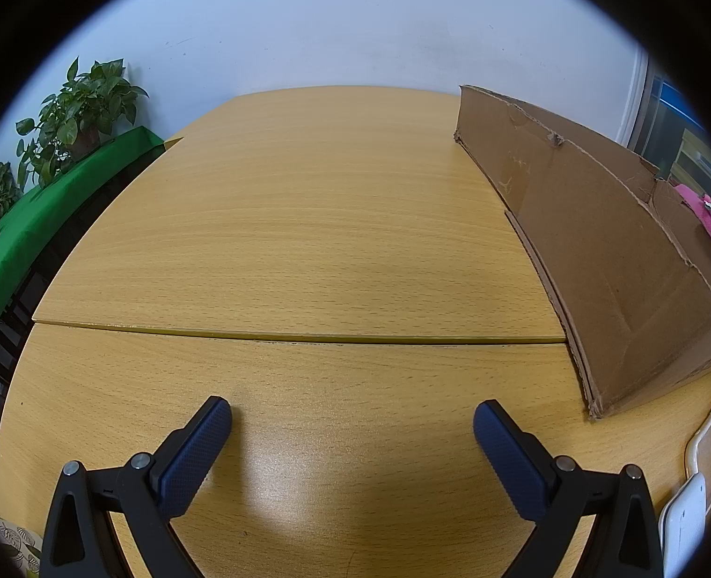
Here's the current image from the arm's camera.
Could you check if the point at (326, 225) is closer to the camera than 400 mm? yes
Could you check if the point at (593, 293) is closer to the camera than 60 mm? no
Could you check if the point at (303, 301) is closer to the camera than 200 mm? yes
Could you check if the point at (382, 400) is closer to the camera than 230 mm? yes
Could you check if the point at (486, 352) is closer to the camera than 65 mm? no
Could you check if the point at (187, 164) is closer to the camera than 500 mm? yes
